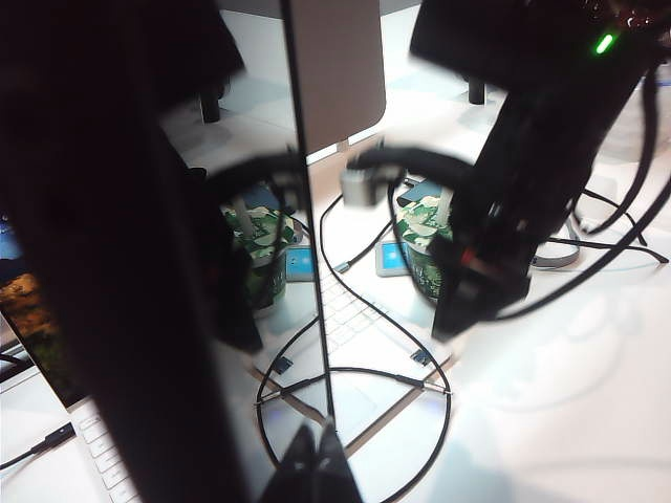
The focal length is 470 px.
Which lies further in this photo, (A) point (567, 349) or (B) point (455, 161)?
(A) point (567, 349)

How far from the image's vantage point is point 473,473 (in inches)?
14.00

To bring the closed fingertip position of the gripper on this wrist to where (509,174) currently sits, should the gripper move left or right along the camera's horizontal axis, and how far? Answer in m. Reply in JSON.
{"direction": "right", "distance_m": 0.098}

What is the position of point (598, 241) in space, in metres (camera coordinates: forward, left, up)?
(0.552, -0.293, 0.013)

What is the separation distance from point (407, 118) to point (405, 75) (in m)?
0.26

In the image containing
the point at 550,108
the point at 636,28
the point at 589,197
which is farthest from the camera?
the point at 589,197

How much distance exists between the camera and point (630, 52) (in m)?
0.22

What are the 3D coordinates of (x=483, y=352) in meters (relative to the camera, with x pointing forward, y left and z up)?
(0.444, -0.130, -0.093)

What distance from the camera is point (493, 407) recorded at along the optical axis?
1.305 feet

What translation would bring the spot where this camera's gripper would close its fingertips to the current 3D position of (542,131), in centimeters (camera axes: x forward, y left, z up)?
(14.9, -11.0, 10.0)

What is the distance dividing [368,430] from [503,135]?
0.843 feet

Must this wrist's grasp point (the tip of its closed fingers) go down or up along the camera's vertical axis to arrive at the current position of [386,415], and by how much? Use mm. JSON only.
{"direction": "down", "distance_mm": 99}

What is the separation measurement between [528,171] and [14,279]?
420 mm

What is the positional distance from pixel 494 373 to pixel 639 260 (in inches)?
9.08

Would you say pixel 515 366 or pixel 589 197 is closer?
pixel 515 366

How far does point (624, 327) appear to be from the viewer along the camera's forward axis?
0.45 metres

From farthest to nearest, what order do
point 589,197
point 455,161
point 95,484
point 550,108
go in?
point 589,197 → point 95,484 → point 455,161 → point 550,108

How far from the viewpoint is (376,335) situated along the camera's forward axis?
1.537 ft

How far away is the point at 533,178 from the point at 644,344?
0.899 ft

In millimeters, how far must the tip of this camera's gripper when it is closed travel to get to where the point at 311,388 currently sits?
345

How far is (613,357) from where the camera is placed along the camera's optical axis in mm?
423

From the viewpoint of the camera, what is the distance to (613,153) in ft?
2.27

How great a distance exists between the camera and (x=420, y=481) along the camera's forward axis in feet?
1.16

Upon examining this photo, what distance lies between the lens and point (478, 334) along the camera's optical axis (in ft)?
1.51

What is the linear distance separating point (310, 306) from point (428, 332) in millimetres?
129

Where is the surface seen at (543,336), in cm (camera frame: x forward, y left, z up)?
(45.1, -18.8, -8.0)
